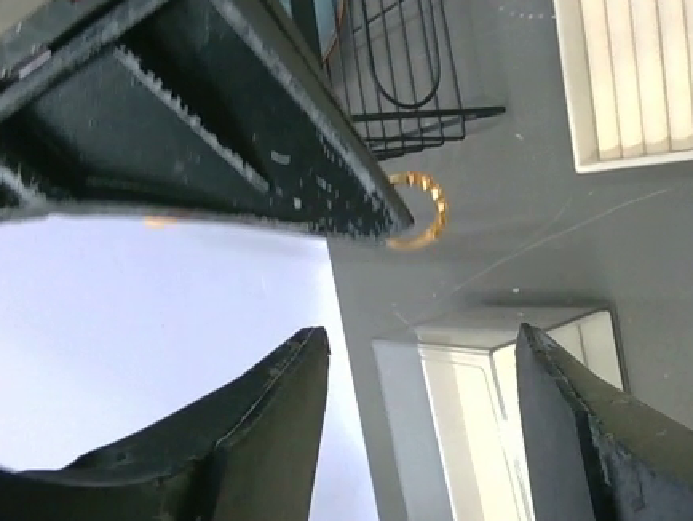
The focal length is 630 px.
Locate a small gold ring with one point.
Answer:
(422, 210)

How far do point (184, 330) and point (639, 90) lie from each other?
1.677 feet

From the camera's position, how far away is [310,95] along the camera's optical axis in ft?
0.45

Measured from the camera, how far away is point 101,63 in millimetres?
130

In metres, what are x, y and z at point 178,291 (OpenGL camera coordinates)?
(-0.174, -0.033, -0.674)

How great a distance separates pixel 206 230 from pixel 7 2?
0.59 metres

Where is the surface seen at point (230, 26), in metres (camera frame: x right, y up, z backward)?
(-0.023, 0.046, -0.127)

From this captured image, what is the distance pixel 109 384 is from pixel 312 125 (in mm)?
569

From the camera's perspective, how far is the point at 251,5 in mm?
121

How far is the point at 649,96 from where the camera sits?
0.31m

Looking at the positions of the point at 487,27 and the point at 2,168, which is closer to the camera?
the point at 2,168

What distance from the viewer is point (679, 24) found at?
290 millimetres

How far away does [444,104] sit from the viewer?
0.48 m

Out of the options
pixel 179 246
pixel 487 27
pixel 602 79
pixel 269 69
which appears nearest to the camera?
pixel 269 69

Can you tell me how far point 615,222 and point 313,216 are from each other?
0.27 m

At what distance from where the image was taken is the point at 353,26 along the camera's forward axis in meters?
0.57

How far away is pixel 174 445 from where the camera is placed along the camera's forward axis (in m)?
0.08

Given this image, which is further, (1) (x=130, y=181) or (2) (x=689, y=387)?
(2) (x=689, y=387)
